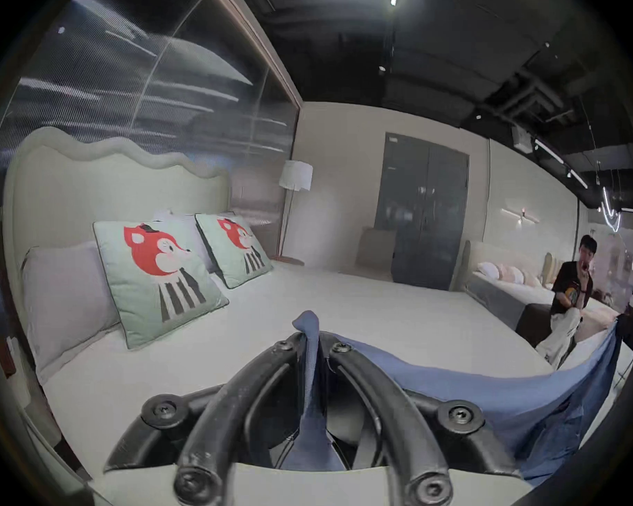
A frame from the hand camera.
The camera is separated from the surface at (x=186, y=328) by 1.6 ft.
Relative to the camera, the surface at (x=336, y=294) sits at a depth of 3.2 ft.
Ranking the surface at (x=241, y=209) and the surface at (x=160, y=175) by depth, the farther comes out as the surface at (x=241, y=209).
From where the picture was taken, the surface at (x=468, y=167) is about 7.6 ft away.
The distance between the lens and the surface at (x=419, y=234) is 8.7 ft.
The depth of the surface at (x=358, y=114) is 8.2 ft.
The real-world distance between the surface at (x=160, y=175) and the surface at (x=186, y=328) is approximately 2.7 ft.
